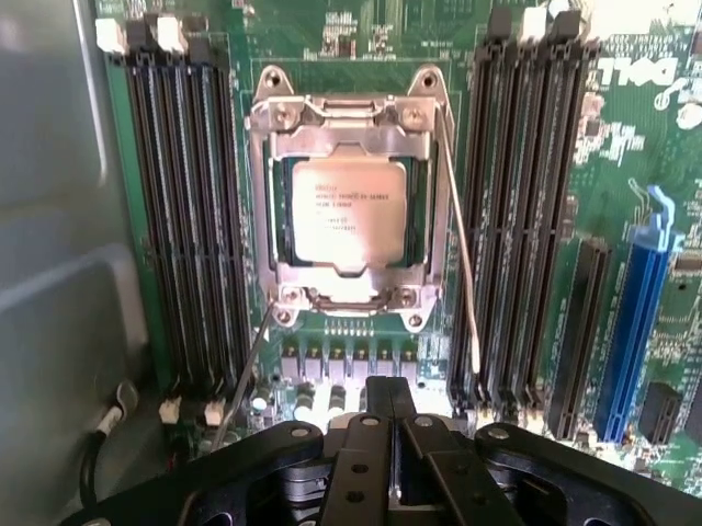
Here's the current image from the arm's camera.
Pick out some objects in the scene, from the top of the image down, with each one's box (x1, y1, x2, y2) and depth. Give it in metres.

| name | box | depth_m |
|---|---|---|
| green motherboard | [95, 0, 702, 496] | 0.153 |
| black expansion slot | [116, 36, 249, 399] | 0.157 |
| black memory slot | [518, 43, 588, 405] | 0.144 |
| black memory slot | [480, 44, 521, 402] | 0.182 |
| black memory slot | [468, 44, 505, 403] | 0.152 |
| black memory slot | [501, 46, 544, 395] | 0.160 |
| black memory slot | [449, 48, 492, 410] | 0.187 |
| black memory slot | [510, 61, 561, 399] | 0.167 |
| black memory slot | [125, 65, 192, 382] | 0.153 |
| silver CPU processor | [248, 66, 454, 332] | 0.159 |
| black memory slot | [152, 67, 208, 395] | 0.155 |
| black memory slot | [179, 68, 223, 389] | 0.161 |
| black memory slot | [193, 68, 234, 389] | 0.175 |
| black memory slot | [212, 69, 250, 371] | 0.180 |
| black memory slot | [204, 69, 242, 388] | 0.167 |
| metal CPU socket | [292, 156, 407, 272] | 0.161 |
| blue expansion slot | [593, 186, 683, 443] | 0.153 |
| black expansion slot | [546, 239, 611, 441] | 0.162 |
| black expansion slot | [638, 381, 683, 445] | 0.181 |

